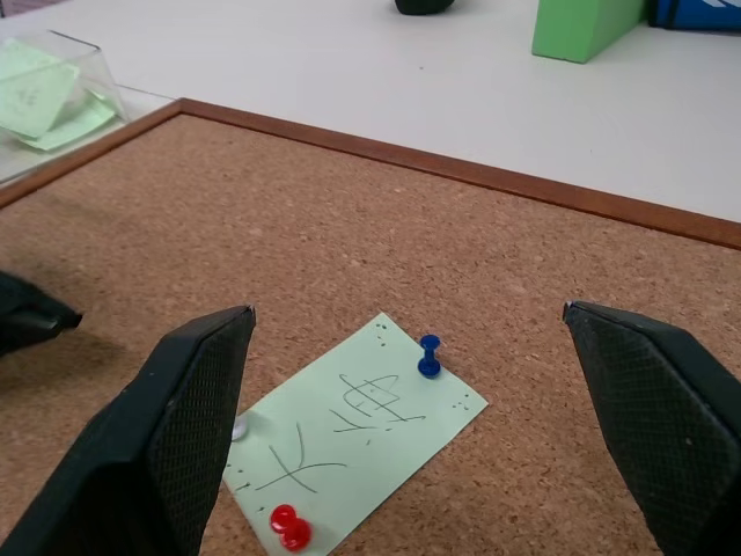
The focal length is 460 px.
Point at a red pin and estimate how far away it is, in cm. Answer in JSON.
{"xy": [290, 527], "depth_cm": 11.6}
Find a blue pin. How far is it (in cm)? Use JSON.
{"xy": [431, 355], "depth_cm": 14.6}
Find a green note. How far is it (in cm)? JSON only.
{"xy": [346, 436], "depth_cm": 13.8}
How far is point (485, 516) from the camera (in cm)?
11.9
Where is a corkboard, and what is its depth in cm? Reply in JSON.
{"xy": [230, 231], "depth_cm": 21.6}
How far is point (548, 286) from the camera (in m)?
0.177
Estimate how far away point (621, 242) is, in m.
0.193
